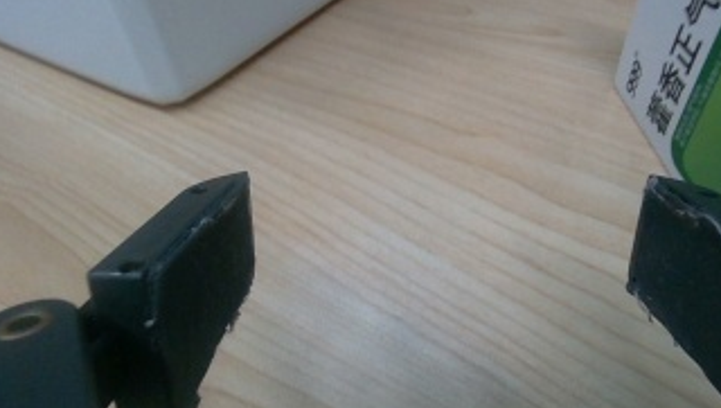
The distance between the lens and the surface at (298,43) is 25 cm.
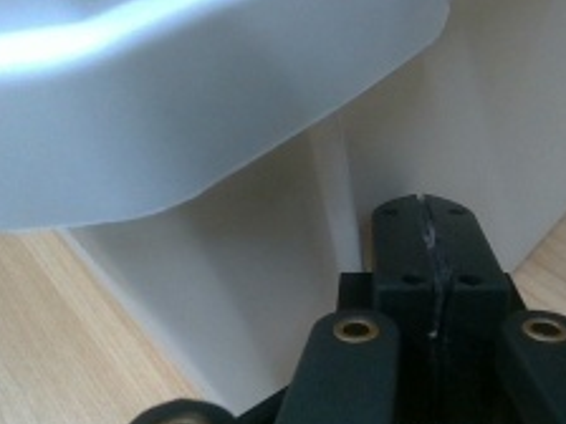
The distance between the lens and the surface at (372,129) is 9 cm.
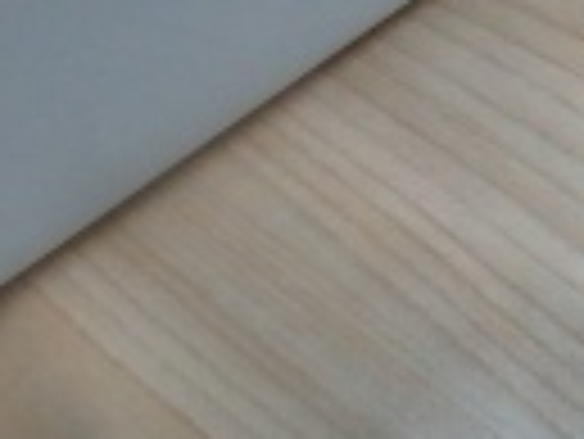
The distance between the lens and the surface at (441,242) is 15 cm.
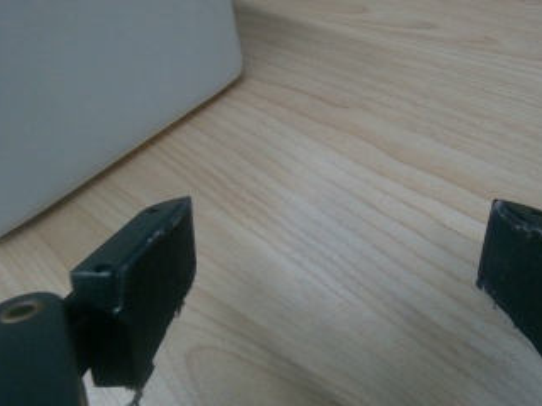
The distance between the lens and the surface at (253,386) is 11 cm.
